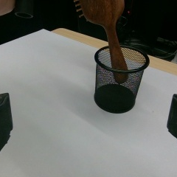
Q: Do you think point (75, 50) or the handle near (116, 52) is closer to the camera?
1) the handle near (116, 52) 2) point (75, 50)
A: 1
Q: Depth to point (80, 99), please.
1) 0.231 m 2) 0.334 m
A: 2
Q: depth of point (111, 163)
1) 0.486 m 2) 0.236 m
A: 2
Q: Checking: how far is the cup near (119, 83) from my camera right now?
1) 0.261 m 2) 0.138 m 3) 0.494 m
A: 1
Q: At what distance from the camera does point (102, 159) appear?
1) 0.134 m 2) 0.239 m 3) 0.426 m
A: 2
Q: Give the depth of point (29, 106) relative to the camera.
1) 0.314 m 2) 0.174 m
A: 1
